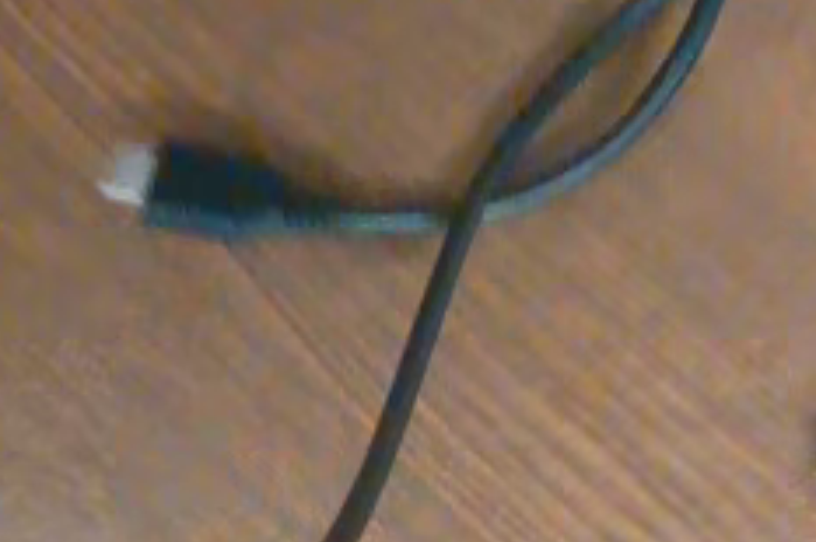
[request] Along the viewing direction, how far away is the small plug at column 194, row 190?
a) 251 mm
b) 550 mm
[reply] a
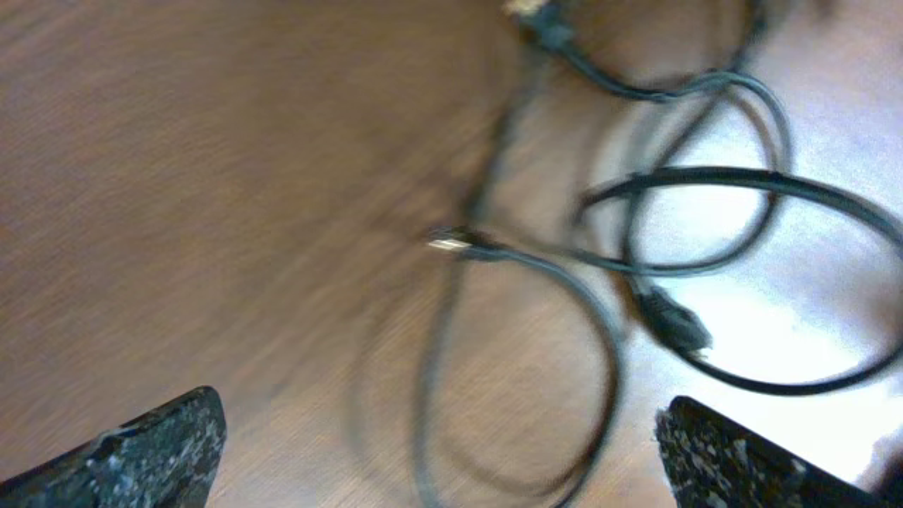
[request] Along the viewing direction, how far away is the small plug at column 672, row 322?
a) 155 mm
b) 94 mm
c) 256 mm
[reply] c
